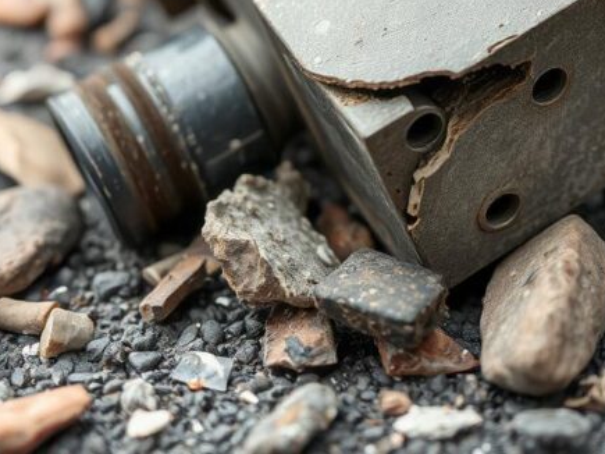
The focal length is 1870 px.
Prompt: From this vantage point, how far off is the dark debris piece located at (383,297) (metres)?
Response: about 0.429m

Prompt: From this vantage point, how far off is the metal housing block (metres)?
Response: about 0.421m

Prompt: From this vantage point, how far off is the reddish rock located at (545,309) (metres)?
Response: about 0.425m

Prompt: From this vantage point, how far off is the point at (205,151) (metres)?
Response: about 0.479m

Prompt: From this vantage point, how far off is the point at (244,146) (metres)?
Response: about 0.482m

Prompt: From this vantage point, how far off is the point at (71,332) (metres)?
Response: about 0.453m

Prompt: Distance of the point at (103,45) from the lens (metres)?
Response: about 0.589m

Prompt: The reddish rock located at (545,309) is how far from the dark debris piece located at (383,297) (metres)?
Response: about 0.037m

